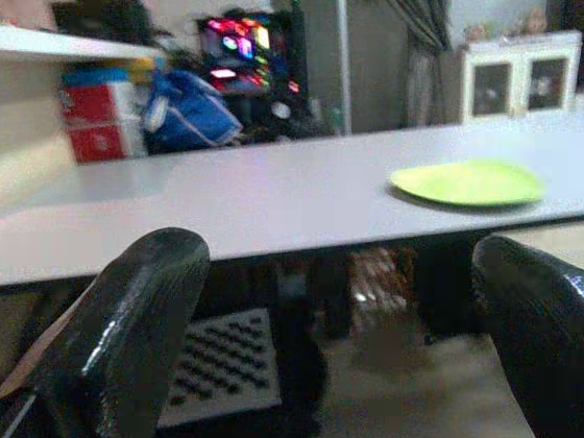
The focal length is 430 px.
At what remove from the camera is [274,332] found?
111.6cm

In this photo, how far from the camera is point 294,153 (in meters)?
0.96

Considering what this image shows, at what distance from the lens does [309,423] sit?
1.03 m

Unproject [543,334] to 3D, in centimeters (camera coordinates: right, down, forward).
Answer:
(4.4, 2.0, 7.2)

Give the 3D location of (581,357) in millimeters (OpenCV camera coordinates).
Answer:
(45, 21, 64)

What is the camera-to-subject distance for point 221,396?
0.93 meters

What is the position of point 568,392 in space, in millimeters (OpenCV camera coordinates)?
(45, 28, 67)

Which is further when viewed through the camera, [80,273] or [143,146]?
[143,146]

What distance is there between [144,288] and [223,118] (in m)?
1.21

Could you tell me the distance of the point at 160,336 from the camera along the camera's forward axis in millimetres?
76

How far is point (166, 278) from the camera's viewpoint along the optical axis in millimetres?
79

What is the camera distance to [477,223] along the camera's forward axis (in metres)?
0.51

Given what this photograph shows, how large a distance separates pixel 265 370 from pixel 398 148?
0.58 meters

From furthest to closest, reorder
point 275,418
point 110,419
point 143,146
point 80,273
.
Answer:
point 143,146, point 275,418, point 80,273, point 110,419

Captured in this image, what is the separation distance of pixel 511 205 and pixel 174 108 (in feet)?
3.04

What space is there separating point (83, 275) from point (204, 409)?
53.5cm

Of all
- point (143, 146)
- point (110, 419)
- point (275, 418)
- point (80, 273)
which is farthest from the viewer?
point (143, 146)

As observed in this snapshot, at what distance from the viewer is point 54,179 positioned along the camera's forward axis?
98.4 centimetres

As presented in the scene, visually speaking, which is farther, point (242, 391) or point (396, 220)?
point (242, 391)

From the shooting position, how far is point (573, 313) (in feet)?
0.22

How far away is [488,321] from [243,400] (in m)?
0.91

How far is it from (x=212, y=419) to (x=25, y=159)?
26.86 inches

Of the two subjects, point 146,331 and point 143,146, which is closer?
point 146,331
